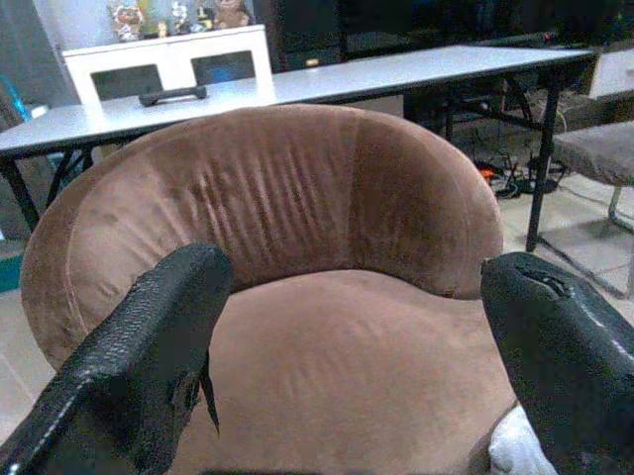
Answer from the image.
How far back from pixel (166, 456) is pixel (420, 335) along the optical axis (mm)? A rough figure will do.
Estimated 624 mm.
How far back from pixel (273, 443) is pixel (59, 238) along the optical axis (mm)? A rough figure will do.
Estimated 125 mm.
How far back from pixel (102, 247) is pixel (259, 277) along the optical axis (mm)? A rough figure will do.
Estimated 214 mm.
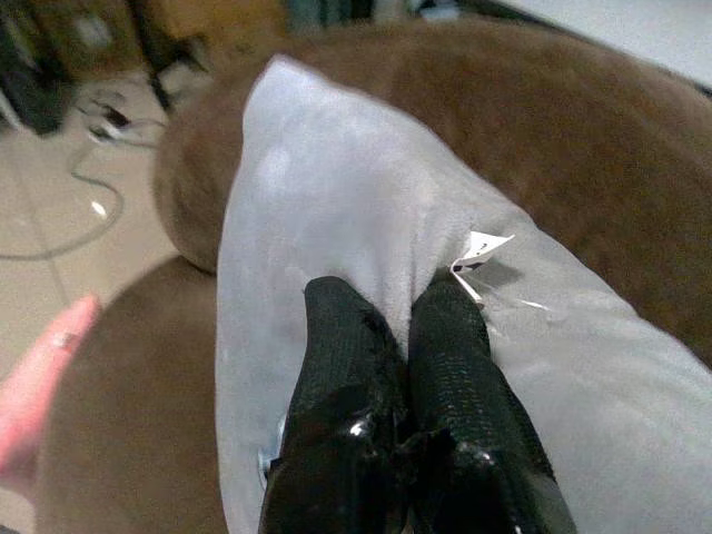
How far back from pixel (512, 273) is pixel (463, 118) along the optical axis (mm)? A rough figure will do.
Estimated 389 mm.
How far back from pixel (692, 218) is pixel (162, 490) along the optical axis (mm)? A rough figure will do.
Estimated 105 mm.
How far back from pixel (339, 296) is pixel (536, 190) along the optical axis (mm)? A rough figure will do.
Estimated 380 mm.
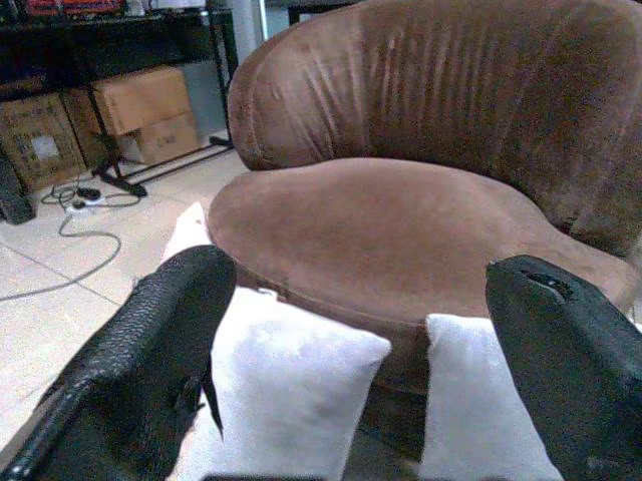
How far back from pixel (547, 186) is pixel (373, 69) along the optical axis (mm)? A rough figure will do.
Estimated 239 mm.
How far back from pixel (536, 404) is pixel (438, 224) along the optical axis (mm)? A rough figure will do.
Estimated 568 mm.
